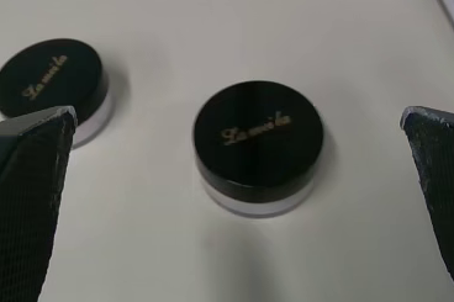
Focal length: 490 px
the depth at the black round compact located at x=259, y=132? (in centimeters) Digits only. 20.0
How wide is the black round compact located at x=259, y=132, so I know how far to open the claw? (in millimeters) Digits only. 50
